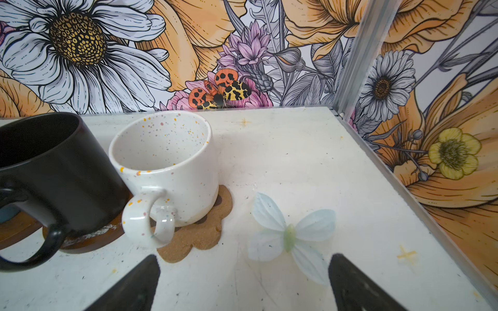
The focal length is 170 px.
**Is the paw-shaped coaster at pixel x=199, y=240 left or right of the gripper, and by how much?**
left by 47 mm

**How far must the jaws travel forward to reach the level of the paw-shaped coaster at pixel x=199, y=240?**
76 mm

